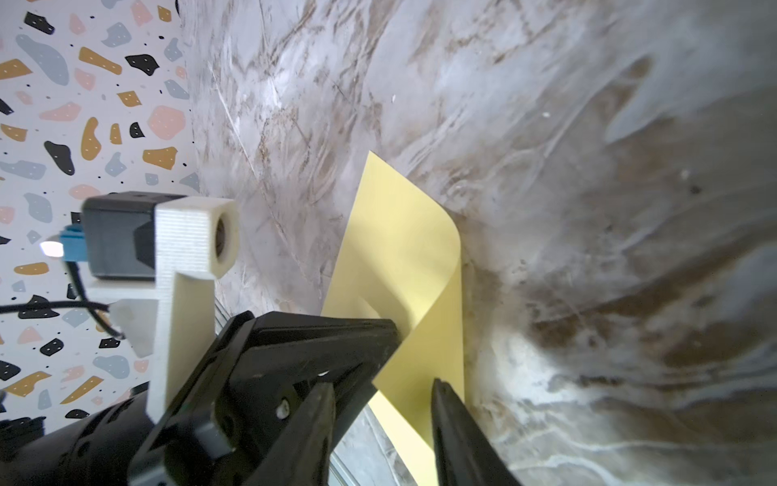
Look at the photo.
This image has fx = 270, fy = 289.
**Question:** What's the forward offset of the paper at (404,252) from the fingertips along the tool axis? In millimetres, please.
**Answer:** 70

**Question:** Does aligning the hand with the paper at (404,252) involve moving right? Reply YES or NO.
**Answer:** YES

